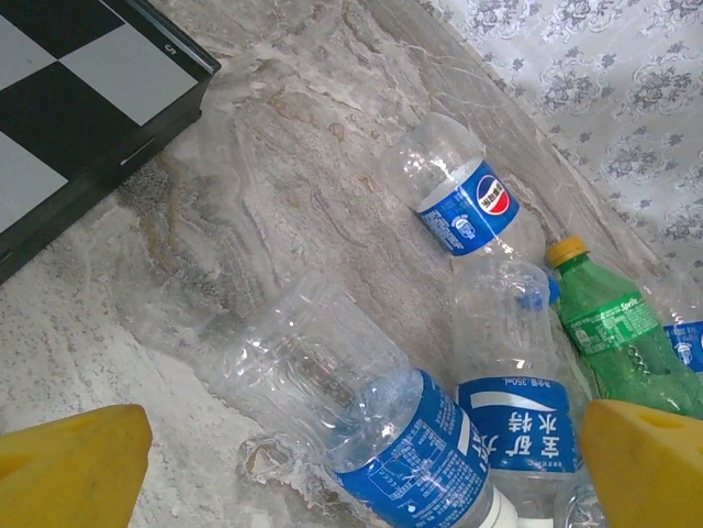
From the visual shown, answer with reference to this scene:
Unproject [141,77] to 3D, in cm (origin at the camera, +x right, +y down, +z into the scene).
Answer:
(-9.7, -8.4, 19.3)

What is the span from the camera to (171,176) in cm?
22.8

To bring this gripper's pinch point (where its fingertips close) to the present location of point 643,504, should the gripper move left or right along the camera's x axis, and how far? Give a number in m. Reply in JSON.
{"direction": "right", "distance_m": 0.049}

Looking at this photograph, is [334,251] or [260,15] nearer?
[334,251]

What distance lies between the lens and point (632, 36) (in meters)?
0.409

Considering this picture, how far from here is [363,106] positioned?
329mm

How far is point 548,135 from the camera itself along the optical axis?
0.510m

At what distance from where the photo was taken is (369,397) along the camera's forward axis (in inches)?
7.41

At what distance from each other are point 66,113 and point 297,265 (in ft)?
0.422

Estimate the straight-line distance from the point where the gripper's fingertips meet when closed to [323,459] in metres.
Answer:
0.141

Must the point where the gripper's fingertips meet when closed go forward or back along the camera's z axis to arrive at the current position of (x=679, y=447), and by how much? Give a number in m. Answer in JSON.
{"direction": "back", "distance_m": 0.025}

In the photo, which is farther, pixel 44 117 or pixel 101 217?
pixel 101 217

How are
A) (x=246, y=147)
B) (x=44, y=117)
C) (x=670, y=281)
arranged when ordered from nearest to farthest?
1. (x=44, y=117)
2. (x=246, y=147)
3. (x=670, y=281)

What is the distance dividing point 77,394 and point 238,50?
0.226m

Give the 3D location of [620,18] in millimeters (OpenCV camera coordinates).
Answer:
(249, -233, 403)

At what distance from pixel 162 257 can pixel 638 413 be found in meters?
0.200

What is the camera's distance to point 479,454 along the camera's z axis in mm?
189

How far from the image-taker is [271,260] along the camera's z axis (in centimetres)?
24.2

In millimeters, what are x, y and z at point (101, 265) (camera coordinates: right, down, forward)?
(-116, 0, 195)

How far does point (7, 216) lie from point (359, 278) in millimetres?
175

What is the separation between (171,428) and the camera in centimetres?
18.7

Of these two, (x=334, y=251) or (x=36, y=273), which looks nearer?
(x=36, y=273)

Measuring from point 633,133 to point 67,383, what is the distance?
1.803ft

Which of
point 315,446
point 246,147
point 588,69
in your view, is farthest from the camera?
point 588,69

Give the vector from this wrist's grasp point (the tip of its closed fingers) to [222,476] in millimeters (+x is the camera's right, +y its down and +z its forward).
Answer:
(-61, 59, 97)

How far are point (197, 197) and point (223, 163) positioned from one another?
0.094ft

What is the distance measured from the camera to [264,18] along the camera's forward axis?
0.306 meters
